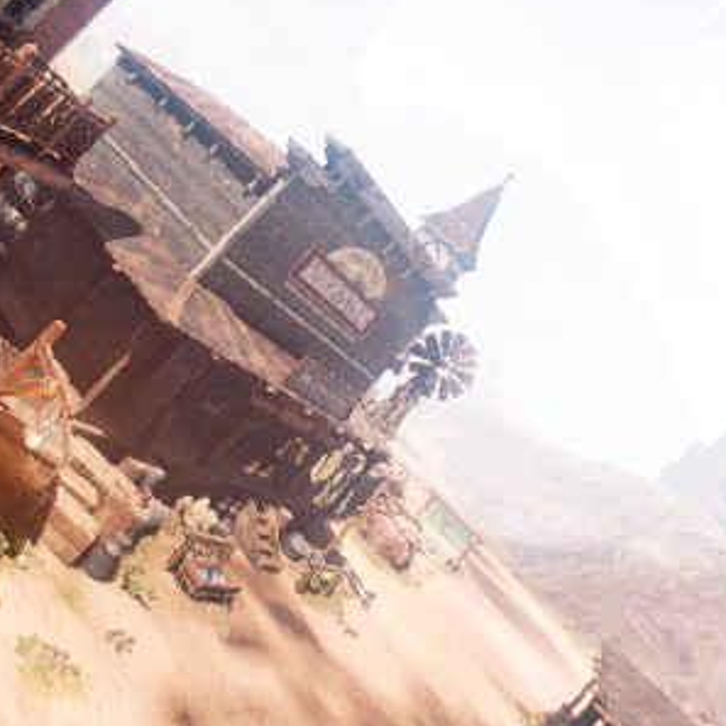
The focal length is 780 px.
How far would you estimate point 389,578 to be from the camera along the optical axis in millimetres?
30988

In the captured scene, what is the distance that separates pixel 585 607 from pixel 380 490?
147 feet

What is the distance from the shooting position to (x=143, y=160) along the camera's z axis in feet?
63.8

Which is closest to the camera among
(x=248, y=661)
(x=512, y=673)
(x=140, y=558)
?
(x=140, y=558)

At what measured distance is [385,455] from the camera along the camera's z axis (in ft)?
83.1

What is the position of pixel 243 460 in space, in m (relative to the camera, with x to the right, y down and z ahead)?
(-3.45, 2.51, 22.96)

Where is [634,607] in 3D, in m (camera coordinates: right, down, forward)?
(19.83, 17.08, 63.92)

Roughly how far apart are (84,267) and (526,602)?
4434 centimetres

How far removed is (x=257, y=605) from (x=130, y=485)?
479 centimetres

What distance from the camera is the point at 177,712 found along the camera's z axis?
13.2m

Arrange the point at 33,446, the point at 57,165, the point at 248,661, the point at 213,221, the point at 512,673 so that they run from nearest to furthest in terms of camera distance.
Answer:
the point at 33,446, the point at 57,165, the point at 248,661, the point at 213,221, the point at 512,673

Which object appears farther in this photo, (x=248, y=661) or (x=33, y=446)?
(x=248, y=661)

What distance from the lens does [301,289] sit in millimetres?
20562

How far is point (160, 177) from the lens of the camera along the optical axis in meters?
19.0

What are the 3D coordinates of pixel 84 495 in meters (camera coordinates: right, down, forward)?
(-4.96, 2.18, 14.36)

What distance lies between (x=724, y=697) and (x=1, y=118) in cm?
6147

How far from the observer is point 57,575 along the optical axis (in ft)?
43.3

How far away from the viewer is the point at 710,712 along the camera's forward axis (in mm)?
57292

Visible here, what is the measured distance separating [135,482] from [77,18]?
9.34 meters

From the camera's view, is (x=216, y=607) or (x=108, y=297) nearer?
(x=216, y=607)

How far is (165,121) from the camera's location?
1963cm

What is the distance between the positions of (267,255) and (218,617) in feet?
25.6

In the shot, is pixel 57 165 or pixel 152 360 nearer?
pixel 57 165
